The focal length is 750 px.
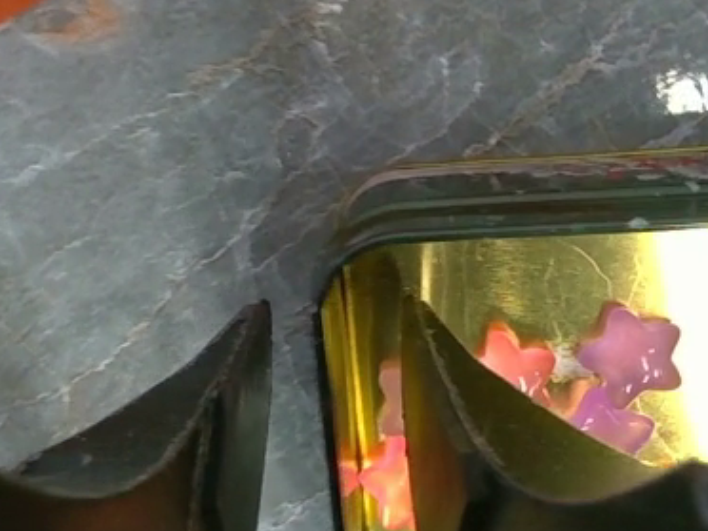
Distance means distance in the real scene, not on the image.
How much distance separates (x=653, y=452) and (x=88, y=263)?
133 mm

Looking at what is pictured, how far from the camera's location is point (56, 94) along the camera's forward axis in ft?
0.519

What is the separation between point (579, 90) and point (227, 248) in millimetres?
82

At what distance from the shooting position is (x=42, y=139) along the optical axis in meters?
0.161

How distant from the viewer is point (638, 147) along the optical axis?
153 millimetres

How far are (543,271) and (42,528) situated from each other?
5.02 inches

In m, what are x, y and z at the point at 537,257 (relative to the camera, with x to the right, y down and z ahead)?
(0.038, -0.002, 0.156)

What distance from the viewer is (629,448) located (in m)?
0.166

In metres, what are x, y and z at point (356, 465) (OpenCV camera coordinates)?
(0.001, 0.044, 0.168)

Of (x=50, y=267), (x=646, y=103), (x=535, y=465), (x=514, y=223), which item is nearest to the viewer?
(x=535, y=465)

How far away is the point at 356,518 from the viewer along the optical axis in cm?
16.9

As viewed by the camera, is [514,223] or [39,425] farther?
[39,425]

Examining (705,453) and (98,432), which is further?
(705,453)

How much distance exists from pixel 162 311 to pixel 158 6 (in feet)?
0.220

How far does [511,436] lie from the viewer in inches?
3.31

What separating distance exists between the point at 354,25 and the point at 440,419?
9.0 centimetres

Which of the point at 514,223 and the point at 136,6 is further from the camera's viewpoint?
the point at 136,6

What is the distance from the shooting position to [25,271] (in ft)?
0.561

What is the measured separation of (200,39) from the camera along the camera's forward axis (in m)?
0.152

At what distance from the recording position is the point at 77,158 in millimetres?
162

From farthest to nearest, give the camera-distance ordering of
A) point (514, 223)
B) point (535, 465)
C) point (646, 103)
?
point (646, 103), point (514, 223), point (535, 465)

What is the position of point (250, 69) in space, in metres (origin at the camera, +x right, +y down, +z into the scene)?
(-0.022, -0.041, 0.154)

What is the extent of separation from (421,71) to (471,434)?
8.9 cm
